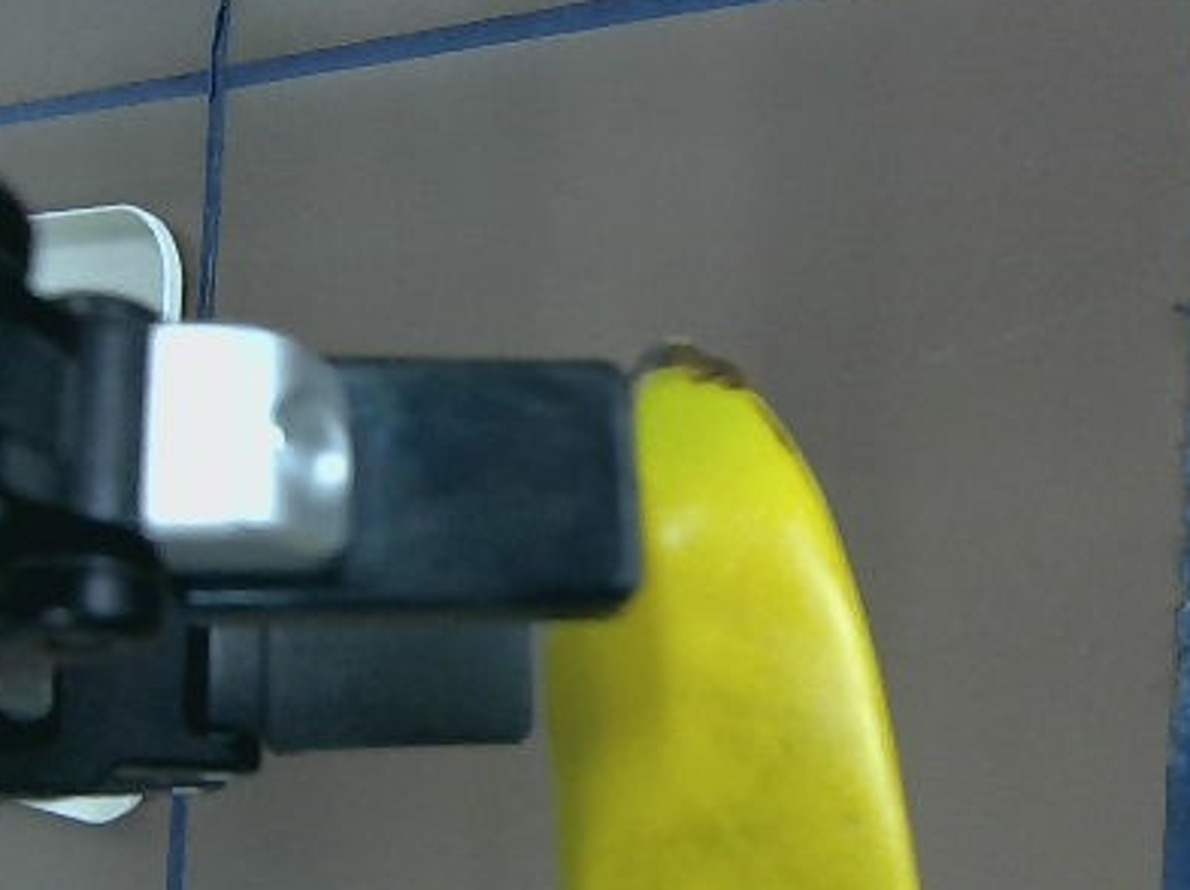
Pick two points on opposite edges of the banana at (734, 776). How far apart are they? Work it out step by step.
Actual size ≈ 3.2 cm
Edges: (558, 792), (893, 763)
Apparent size = √((893 − 558)² + (792 − 763)²) = 336 px
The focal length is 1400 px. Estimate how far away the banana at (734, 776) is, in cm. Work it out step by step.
Depth = focal length × actual size / apparent size = 1400 × 3.2 / 336 = 13.3 cm
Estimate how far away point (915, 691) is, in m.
0.42
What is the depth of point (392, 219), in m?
0.54
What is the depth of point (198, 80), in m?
0.60
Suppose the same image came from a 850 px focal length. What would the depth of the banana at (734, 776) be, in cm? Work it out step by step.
Depth = focal length × actual size / apparent size = 850 × 3.2 / 336 = 8.1 cm
